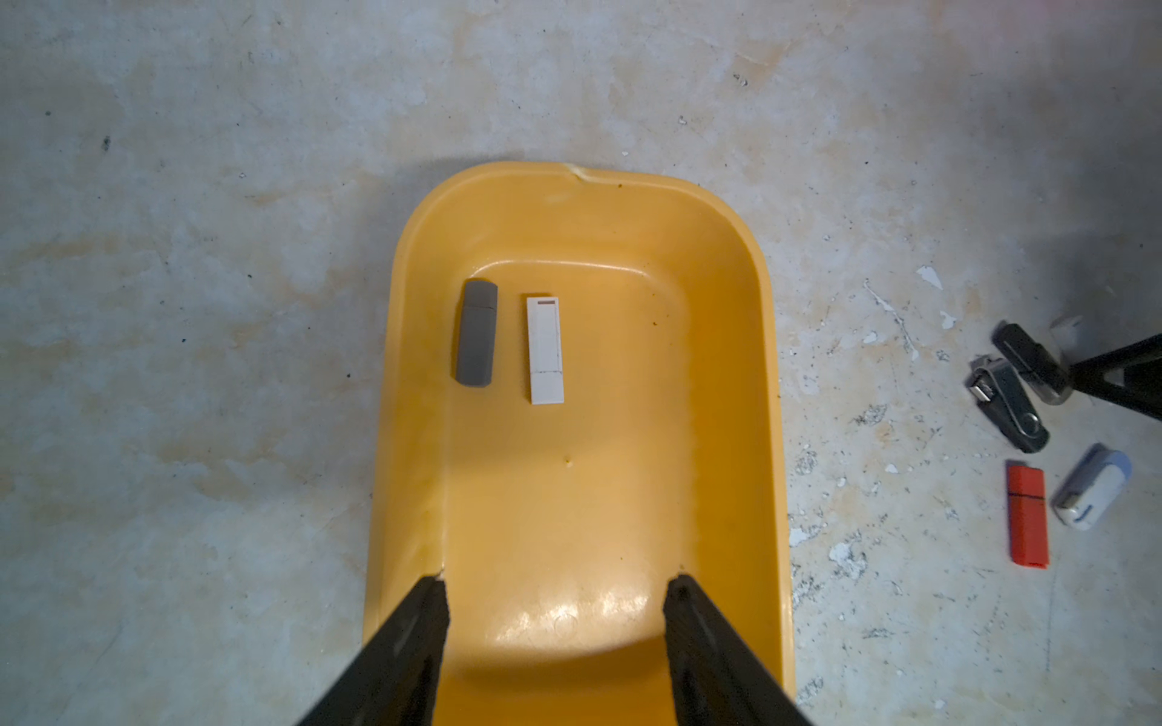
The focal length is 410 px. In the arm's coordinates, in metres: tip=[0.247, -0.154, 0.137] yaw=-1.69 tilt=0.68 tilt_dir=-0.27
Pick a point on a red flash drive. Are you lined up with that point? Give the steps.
Red flash drive: pixel (1026, 480)
Where the gripper would land, going straight down: (536, 516)
Gap right in the image ≈ 0.299 m
Gap up in the image ≈ 0.015 m
Image right, in the arm's axes = (cos(yaw), sin(yaw)) = (cos(-1.69), sin(-1.69)) = (-0.119, -0.993)
Image up, in the arm's axes = (-sin(yaw), cos(yaw)) = (0.993, -0.119)
Move = gap right × image right + gap up × image up = 0.299 × (-0.119, -0.993) + 0.015 × (0.993, -0.119) = (-0.021, -0.299) m
New position = tip + move = (0.247, -0.154) + (-0.021, -0.299) = (0.226, -0.453) m
Distance to move = √((-0.021)² + (-0.299)²) = 0.300 m
Lined up (within 0.02 m)? 0.300 ≥ 0.02, so no
